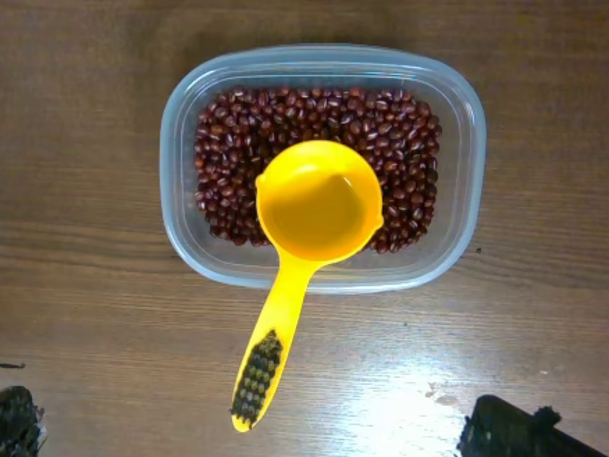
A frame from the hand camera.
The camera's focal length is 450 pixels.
Is the yellow scoop beyond where the jaws end up after a 300 millimeters advance along their pointing direction?
No
how far left-right is the bowl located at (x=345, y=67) relative to the hand
Tell me briefly.
42 millimeters to the right, roughly.
Estimate the vertical offset, in the gripper's own frame, from the end-effector axis to the bowl. Tell me briefly.
61 millimeters up in the wrist view.
Does the yellow scoop lie left or right of the jaws? Tell me briefly.
That's right.
tcp to the bowl along the approach axis, how far
Tell me briefly.
Approximately 164 millimeters.
